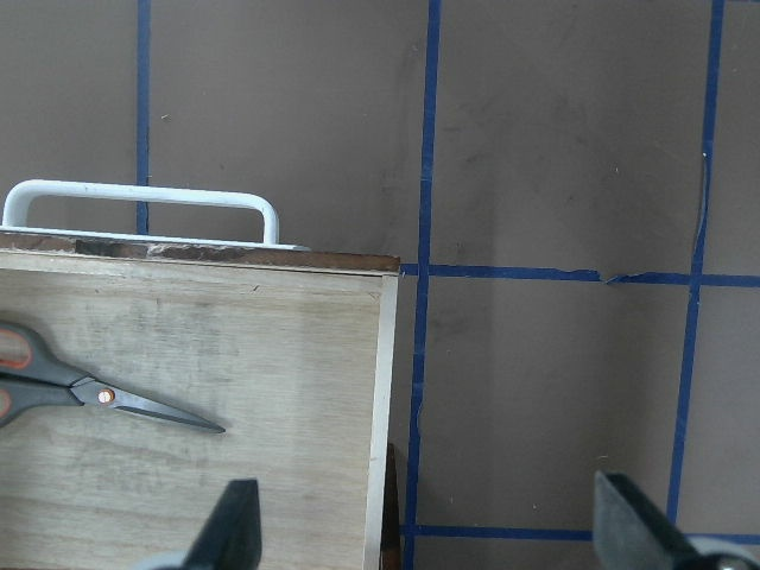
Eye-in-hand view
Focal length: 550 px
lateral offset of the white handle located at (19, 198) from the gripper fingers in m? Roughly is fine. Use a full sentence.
I need to move sideways to line up with the white handle located at (19, 198), and the move is 0.23 m left.
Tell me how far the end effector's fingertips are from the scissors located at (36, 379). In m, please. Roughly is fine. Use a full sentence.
From the fingertips, the distance to the scissors located at (36, 379) comes to 0.31 m.
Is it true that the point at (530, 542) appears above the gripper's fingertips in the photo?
No.
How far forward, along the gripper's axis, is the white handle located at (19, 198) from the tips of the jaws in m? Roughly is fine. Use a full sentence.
Moving straight along its axis, the tool tip reaches the level of the white handle located at (19, 198) after 0.18 m.
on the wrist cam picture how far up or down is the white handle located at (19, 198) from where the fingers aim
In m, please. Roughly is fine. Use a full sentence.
In the eye-in-hand camera, the up/down gap between the gripper's aim and the white handle located at (19, 198) is 0.09 m up.
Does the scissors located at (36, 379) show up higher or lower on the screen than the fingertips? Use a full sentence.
The scissors located at (36, 379) is higher in the shot.
